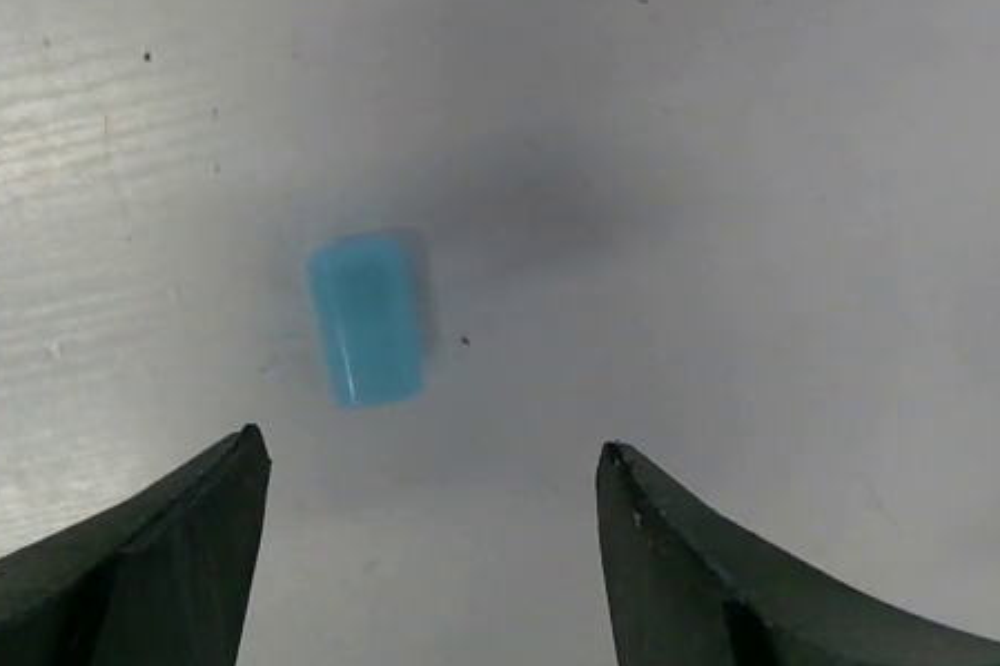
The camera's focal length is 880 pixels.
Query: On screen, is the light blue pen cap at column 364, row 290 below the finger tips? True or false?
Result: False.
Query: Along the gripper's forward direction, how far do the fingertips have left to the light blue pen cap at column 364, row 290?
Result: ~2.5 in.
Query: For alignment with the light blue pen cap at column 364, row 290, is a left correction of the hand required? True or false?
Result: True.
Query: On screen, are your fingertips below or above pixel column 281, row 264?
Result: Below.
